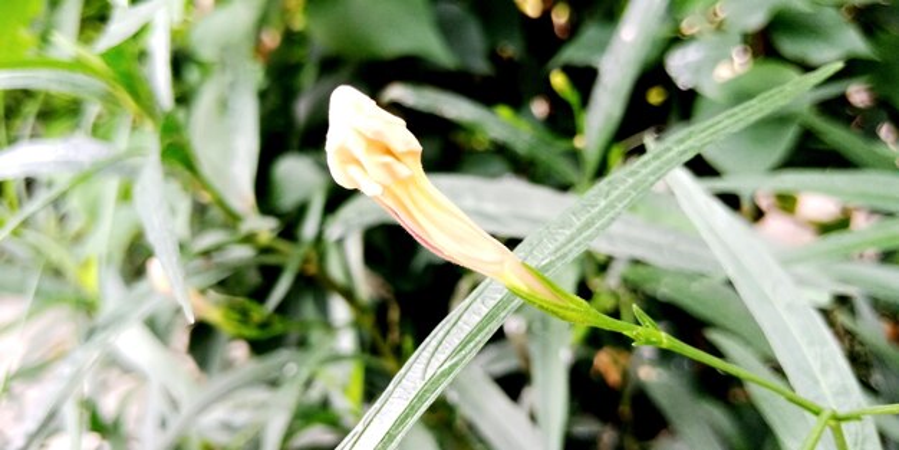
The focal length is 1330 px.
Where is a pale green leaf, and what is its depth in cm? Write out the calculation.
Pixel: (161, 229)
Edges: (145, 160), (188, 321)
Size in pixels = √((188 - 145)² + (321 - 160)²) = 167 px
Physical size ≈ 2.6 cm
Distance from the camera = focal length × physical size / size in pixels = 1330 × 2.6 / 167 = 20.7 cm
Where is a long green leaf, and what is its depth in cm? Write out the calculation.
Pixel: (536, 212)
Edges: (346, 203), (711, 255)
Size in pixels = √((711 - 346)² + (255 - 203)²) = 369 px
Physical size ≈ 6.3 cm
Distance from the camera = focal length × physical size / size in pixels = 1330 × 6.3 / 369 = 22.7 cm
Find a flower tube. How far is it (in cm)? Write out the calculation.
Pixel: (425, 207)
Edges: (331, 115), (606, 325)
Size in pixels = √((606 - 331)² + (325 - 115)²) = 346 px
Physical size ≈ 4.0 cm
Distance from the camera = focal length × physical size / size in pixels = 1330 × 4.0 / 346 = 15.4 cm
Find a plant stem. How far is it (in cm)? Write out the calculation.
Pixel: (644, 335)
Edges: (509, 286), (822, 407)
Size in pixels = √((822 - 509)² + (407 - 286)²) = 336 px
Physical size ≈ 3.9 cm
Distance from the camera = focal length × physical size / size in pixels = 1330 × 3.9 / 336 = 15.4 cm
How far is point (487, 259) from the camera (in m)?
0.156
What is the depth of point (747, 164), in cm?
23.3
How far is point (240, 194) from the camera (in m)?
0.259
